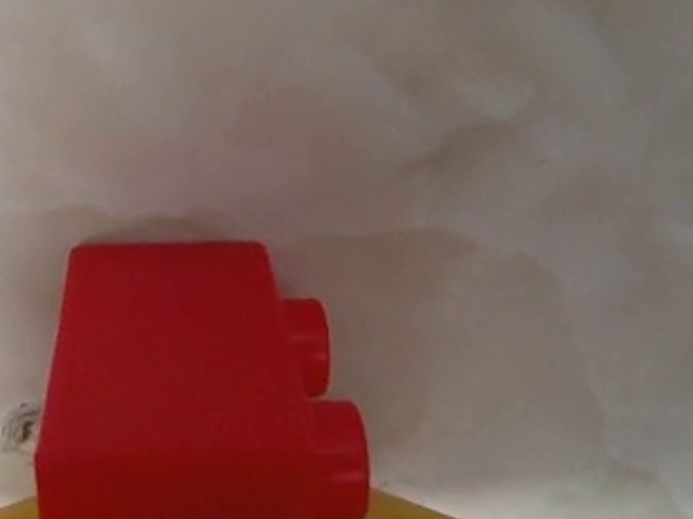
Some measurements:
**Question:** Measure the point at (559, 160) to the point at (451, 499), straight line. (in cm) Reply in plain English.
**Answer:** A straight line from the point at (559, 160) to the point at (451, 499) would be 4.2 cm long.

**Question:** Depth check: is the point at (451, 499) in front of the point at (66, 250) from the camera's point of view? (Y/N)
**Answer:** N.

**Question:** Determine whether the point at (570, 176) is positioned at a distance of less than 14 cm from the camera. (Y/N)
**Answer:** Y.

**Question:** Tell me the distance from the camera to the point at (82, 392). (in cm) Reply in plain English.
**Answer:** The distance from the camera to the point at (82, 392) is 6.4 cm.

**Question:** Give me the range from the camera to the point at (583, 93). (in cm) Reply in plain English.
**Answer:** From where the picture was taken, the point at (583, 93) is about 8.6 cm away.

**Question:** Estimate the distance from the camera to the point at (559, 160). (in cm) Reply in plain English.
**Answer:** The image puts the point at (559, 160) at a depth of 8.8 cm.

